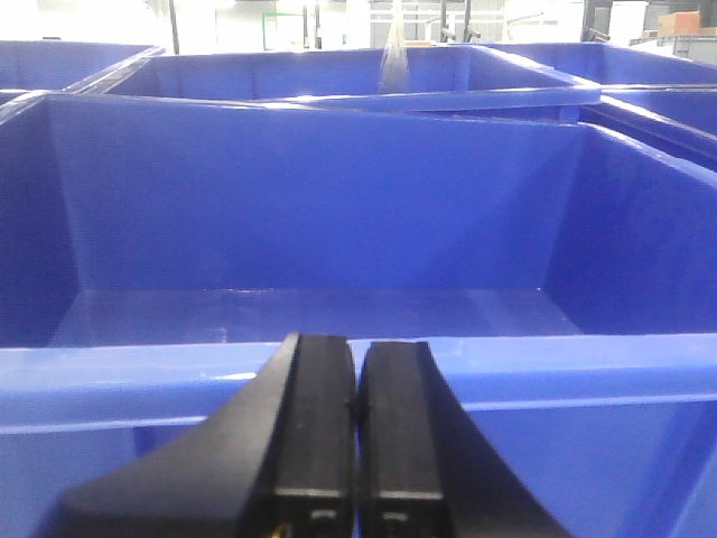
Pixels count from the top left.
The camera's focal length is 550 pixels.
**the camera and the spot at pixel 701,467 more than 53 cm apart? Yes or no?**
No.

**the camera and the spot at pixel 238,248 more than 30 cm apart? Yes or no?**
Yes.

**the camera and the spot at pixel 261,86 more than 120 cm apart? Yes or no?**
No.

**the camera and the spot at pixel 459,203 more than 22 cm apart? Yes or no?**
Yes.

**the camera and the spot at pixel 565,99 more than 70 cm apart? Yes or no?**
No.

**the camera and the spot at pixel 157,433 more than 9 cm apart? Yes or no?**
Yes.

